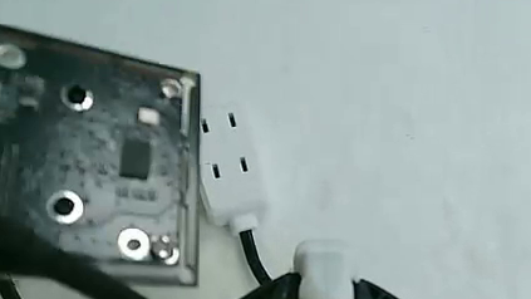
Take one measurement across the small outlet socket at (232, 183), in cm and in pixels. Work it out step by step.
True size ≈ 5.7 cm
Endpoints: (228, 104), (236, 232)
Size in pixels = √((236 - 228)² + (232 - 104)²) = 128 px
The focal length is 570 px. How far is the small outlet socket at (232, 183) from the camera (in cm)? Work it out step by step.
Depth = focal length × true size / size in pixels = 570 × 5.7 / 128 = 25.4 cm
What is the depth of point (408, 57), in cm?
29.1
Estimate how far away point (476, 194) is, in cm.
26.3
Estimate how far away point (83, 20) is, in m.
0.29
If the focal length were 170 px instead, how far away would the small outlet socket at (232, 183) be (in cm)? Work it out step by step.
Depth = focal length × true size / size in pixels = 170 × 5.7 / 128 = 7.6 cm
